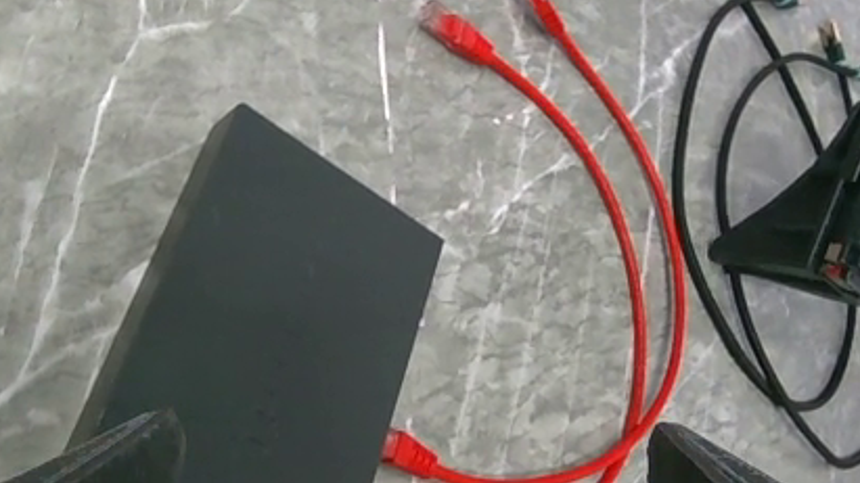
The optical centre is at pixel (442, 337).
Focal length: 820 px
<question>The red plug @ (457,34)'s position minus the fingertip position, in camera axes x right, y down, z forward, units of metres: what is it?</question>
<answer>(0.013, -0.163, 0.242)</answer>
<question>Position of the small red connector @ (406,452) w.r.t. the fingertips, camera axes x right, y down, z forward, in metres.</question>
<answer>(-0.008, 0.027, 0.173)</answer>
